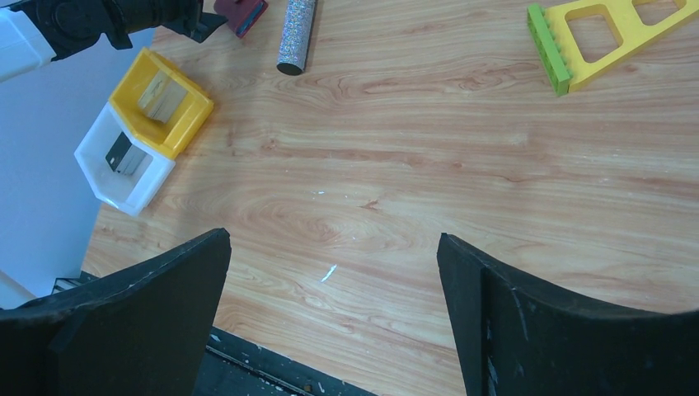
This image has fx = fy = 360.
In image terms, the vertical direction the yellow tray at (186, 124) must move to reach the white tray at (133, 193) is down.
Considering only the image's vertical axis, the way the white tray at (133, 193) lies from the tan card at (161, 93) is down.
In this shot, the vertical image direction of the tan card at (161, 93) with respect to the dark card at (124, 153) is up.
